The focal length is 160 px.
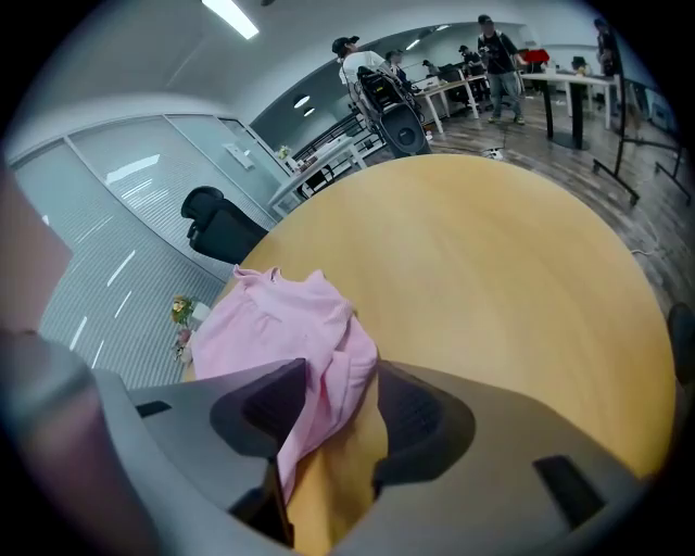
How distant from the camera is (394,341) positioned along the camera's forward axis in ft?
0.364

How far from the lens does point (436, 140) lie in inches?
75.22

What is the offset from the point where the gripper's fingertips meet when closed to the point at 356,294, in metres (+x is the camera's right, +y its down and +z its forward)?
(0.020, -0.040, 0.051)

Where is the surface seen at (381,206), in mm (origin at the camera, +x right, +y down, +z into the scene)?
(56, -109, 224)

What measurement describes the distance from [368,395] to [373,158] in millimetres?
3879

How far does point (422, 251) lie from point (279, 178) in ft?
10.597

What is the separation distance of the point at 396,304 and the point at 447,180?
0.598 feet

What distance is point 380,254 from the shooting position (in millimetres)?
171

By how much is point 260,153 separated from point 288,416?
11.620 ft

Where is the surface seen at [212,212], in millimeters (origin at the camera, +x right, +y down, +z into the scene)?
(-602, -318, 601)

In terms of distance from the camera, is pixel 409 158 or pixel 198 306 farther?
pixel 198 306

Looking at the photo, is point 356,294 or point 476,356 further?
point 356,294

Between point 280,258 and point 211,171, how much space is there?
1769mm

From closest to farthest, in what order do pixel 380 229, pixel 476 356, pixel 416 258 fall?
pixel 476 356 → pixel 416 258 → pixel 380 229

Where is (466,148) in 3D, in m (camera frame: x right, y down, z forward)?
(1.500, -1.629, 1.389)

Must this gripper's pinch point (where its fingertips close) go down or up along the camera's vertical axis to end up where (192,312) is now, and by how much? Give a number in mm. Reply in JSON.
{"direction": "down", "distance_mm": 56}

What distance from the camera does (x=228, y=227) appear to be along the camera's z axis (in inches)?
27.35

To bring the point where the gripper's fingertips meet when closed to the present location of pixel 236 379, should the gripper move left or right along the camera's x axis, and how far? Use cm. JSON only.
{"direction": "left", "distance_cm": 3.9}

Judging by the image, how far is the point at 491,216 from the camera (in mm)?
113

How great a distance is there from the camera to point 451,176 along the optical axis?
0.173 m

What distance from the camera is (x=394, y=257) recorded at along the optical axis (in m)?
0.156

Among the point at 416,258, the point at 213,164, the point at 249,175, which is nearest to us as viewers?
the point at 416,258

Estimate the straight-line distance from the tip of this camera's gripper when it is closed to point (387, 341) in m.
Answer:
0.041

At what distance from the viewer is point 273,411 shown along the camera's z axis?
0.202ft

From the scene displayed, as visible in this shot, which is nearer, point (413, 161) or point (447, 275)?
point (447, 275)

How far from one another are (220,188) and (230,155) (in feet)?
2.656

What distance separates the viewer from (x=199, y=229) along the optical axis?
0.636m
